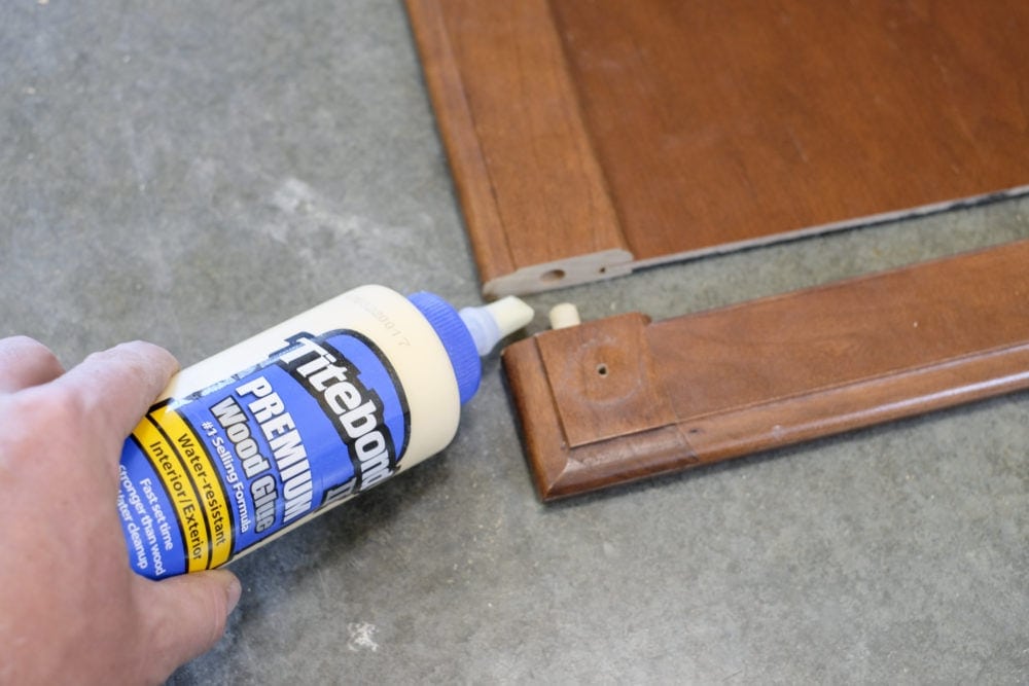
Tell me the distance from the camera to the bottle nozzle. (Unit: mm) A rough figure will do. Answer: 578 mm
Depth of the spot at pixel <985, 97> minus depth of the blue bottle cap at <452, 340>, in mm? A rough figure will do. Answer: 103 mm
camera to the glue bottle at <299, 422> distance pls
(Unit: mm) A rough figure will do. Answer: 512 mm
At what distance from the camera does the spot at pixel <675, 362> appear, in mm? A rough figure will do. Answer: 588 mm
what is distance between the bottle nozzle at <495, 321> and the blue bottle cap at <452, 340>
(Unit: mm) A rough figure will do. Answer: 35 mm
In this picture, how far from the camera is the spot at pixel <475, 138>, in mm? A rough figure will do. Answer: 629 mm
Distance of the spot at pixel <577, 444> from the lens, in mm? A rough figure will do. Answer: 573 mm
